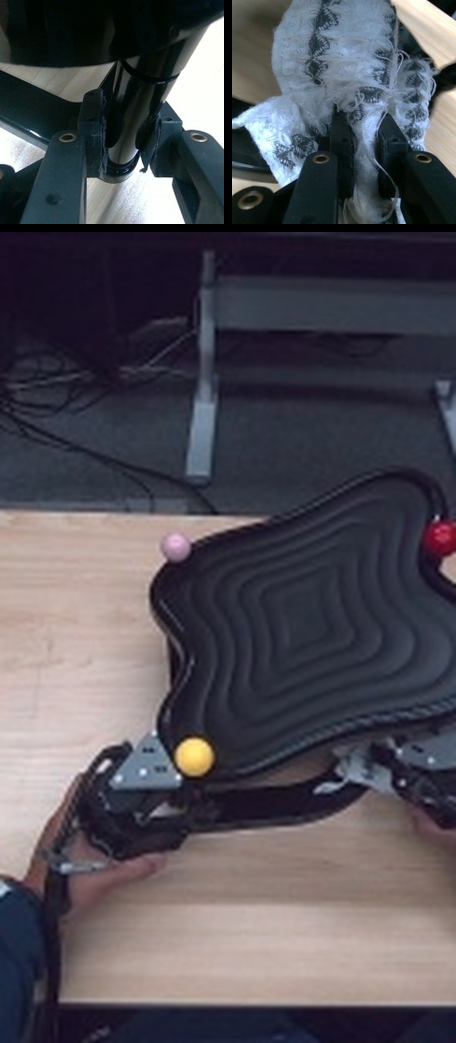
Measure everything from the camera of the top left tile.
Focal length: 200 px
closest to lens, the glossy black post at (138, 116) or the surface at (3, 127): glossy black post at (138, 116)
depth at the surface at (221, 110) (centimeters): 14.3
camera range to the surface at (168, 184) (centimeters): 11.1
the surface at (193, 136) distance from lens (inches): 3.0
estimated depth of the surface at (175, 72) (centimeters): 6.1
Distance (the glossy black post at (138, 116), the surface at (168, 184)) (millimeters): 57
